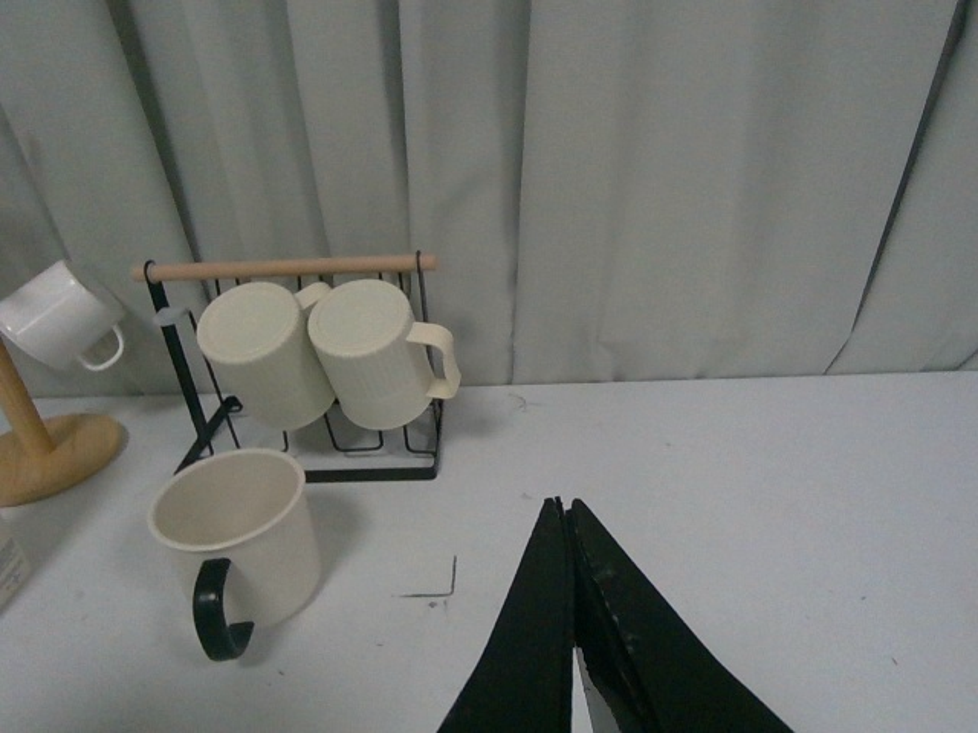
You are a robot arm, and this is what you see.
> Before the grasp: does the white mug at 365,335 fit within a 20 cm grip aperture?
Yep.
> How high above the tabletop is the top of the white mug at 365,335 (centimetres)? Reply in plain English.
It reaches 16.8 cm.
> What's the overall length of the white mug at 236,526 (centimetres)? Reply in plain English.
About 11.7 cm.
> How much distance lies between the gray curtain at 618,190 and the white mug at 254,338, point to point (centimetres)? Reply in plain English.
Approximately 31.8 cm.
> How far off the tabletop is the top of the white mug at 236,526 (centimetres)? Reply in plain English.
It reaches 8.6 cm.
